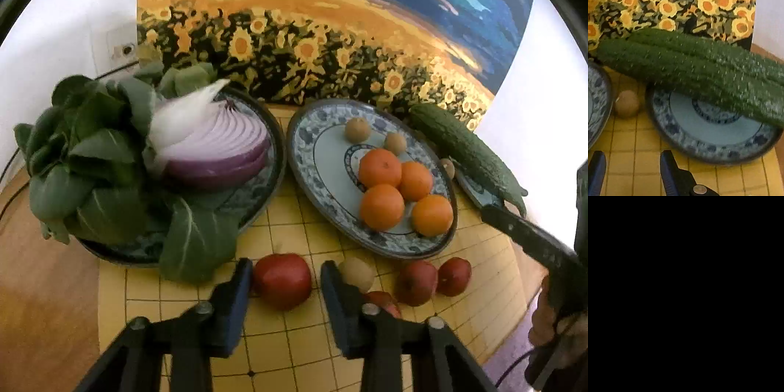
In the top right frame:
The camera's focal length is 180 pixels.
In this image, the depth of the spot at <679, 81> is roughly 15.1 cm.
In this image, the depth of the spot at <775, 159> is roughly 15.3 cm.
In this image, the depth of the spot at <606, 33> is roughly 20.8 cm.
In this image, the depth of the spot at <703, 161> is roughly 13.8 cm.
